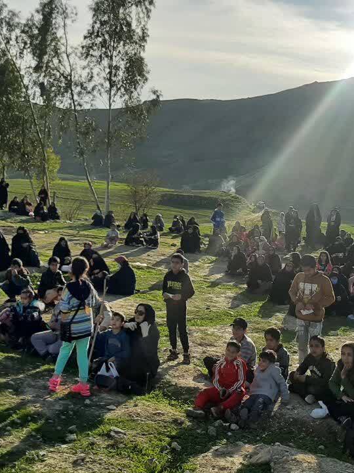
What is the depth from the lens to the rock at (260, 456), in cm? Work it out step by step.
Edge pixels: (247, 454), (271, 454)
Physical span parallel to the image plane ≈ 29.6 cm
Apparent span = 271 − 247 = 24 px
Focal length ≈ 530 px
Distance = focal length × physical span / apparent span = 530 × 29.6 / 24 = 653.7 cm
